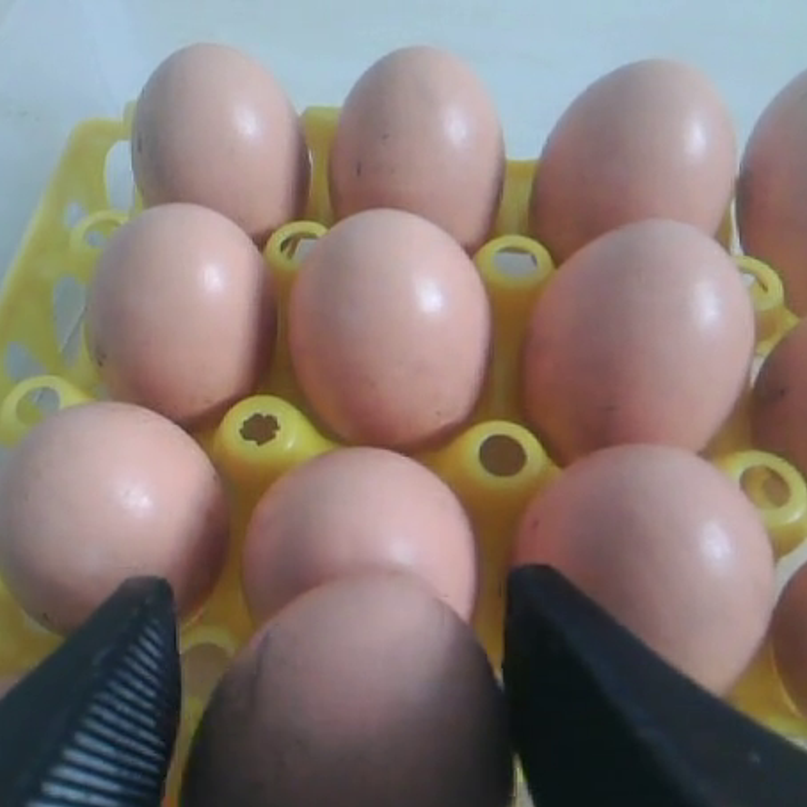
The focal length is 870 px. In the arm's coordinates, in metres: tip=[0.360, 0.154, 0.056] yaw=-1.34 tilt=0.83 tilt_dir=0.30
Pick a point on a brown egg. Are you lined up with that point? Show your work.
Brown egg: pixel (349, 727)
Spot straight below the gripper: (340, 638)
Error right in the image ≈ 0.002 m
Error up in the image ≈ -0.014 m
Image right, in the arm's axes = (cos(yaw), sin(yaw)) = (cos(-1.34), sin(-1.34)) = (0.229, -0.973)
Image up, in the arm's axes = (-sin(yaw), cos(yaw)) = (0.973, 0.229)
Move = error right × image right + error up × image up = 0.002 × (0.229, -0.973) + (-0.014) × (0.973, 0.229) = (-0.013, -0.005) m
Target = tip + move = (0.360, 0.154) + (-0.013, -0.005) = (0.347, 0.149) m
Distance to move = √((-0.013)² + (-0.005)²) = 0.014 m
Lined up (within 0.02 m)? 0.014 < 0.02, so yes
